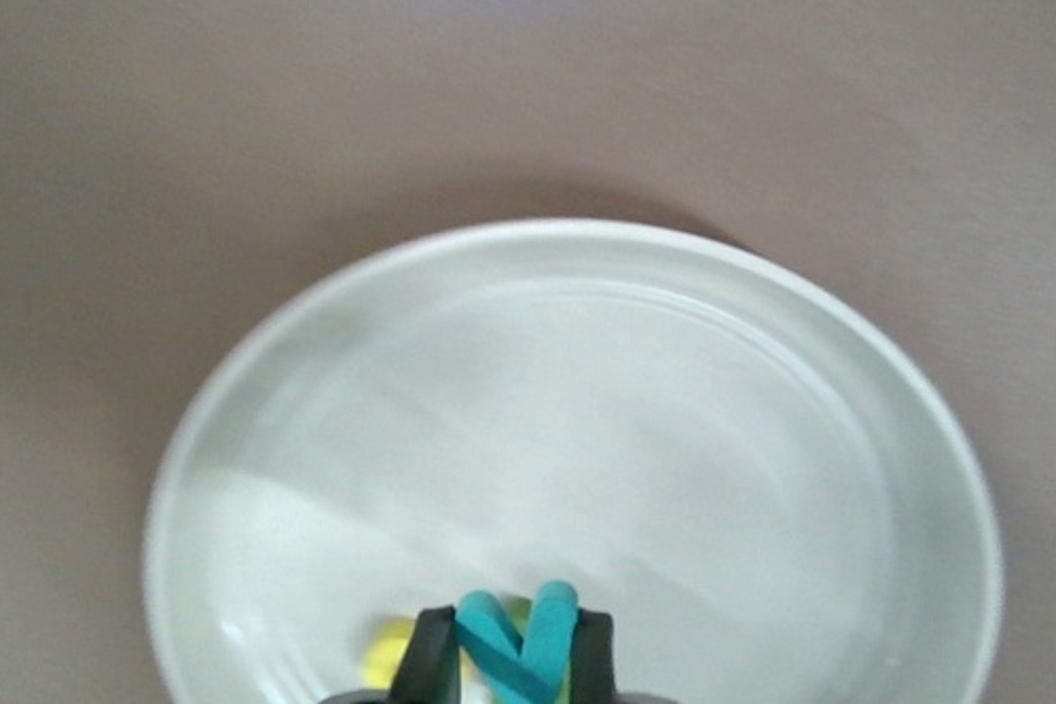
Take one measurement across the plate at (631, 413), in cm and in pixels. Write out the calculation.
Real span ≈ 18.4 cm
Edges: (163, 459), (998, 532)
Span in the image = √((998 - 163)² + (532 - 459)²) = 838 px
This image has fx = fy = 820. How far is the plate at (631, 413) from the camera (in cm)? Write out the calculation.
Depth = focal length × real span / span in the image = 820 × 18.4 / 838 = 18.0 cm
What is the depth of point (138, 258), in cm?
18.9
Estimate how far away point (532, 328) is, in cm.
18.8
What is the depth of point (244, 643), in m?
0.209
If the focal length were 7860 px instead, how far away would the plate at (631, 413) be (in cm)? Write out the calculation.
Depth = focal length × real span / span in the image = 7860 × 18.4 / 838 = 172.6 cm
